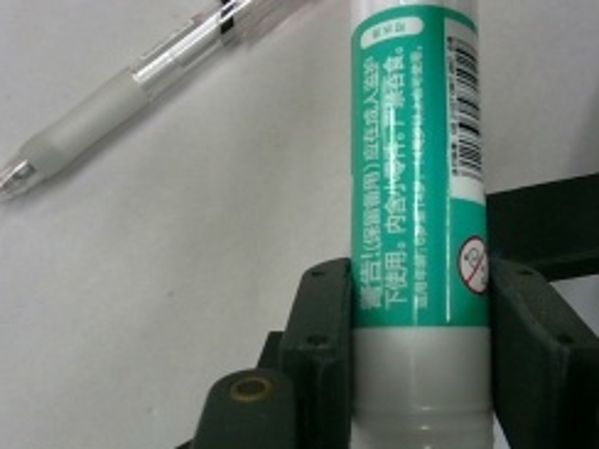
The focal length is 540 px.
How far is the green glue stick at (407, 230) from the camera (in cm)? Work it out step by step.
Physical size ≈ 2.1 cm
Edge pixels: (352, 230), (487, 230)
Size in pixels = 487 - 352 = 135 px
Depth = focal length * physical size / size in pixels = 540 * 2.1 / 135 = 8.4 cm
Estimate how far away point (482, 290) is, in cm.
8.1
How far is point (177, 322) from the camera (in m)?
0.160
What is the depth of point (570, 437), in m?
0.067
